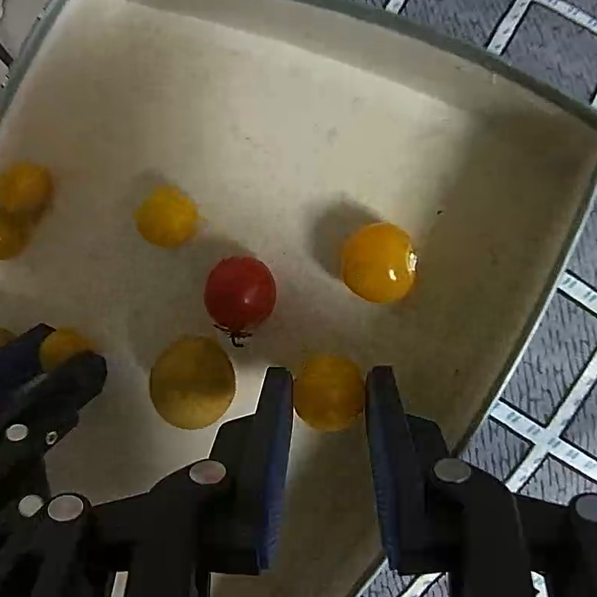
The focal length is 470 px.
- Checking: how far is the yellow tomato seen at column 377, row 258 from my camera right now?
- roughly 12.0 cm
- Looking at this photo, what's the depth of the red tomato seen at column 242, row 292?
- roughly 12.8 cm
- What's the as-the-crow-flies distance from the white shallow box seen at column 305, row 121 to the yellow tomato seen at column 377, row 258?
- roughly 5.6 cm
